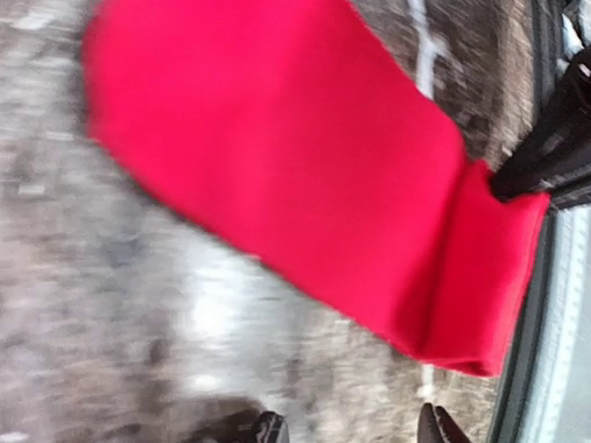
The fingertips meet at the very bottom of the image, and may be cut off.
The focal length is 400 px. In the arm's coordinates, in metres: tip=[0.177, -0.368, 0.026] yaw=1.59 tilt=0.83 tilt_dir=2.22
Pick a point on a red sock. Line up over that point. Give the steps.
Red sock: at (248, 97)
Where the gripper would land: (309, 401)
Error right in the picture ≈ -0.019 m
Error up in the picture ≈ 0.079 m
Picture right, in the arm's axes = (cos(yaw), sin(yaw)) = (cos(1.59), sin(1.59)) = (-0.019, 1.000)
Picture up, in the arm's axes = (-sin(yaw), cos(yaw)) = (-1.000, -0.019)
Move = error right × picture right + error up × picture up = -0.019 × (-0.019, 1.000) + 0.079 × (-1.000, -0.019) = (-0.079, -0.021) m
Goal = tip + move = (0.177, -0.368) + (-0.079, -0.021) = (0.098, -0.389) m
Distance to move = √((-0.079)² + (-0.021)²) = 0.082 m
Lined up before the move (within 0.02 m)? 0.082 ≥ 0.02, so no
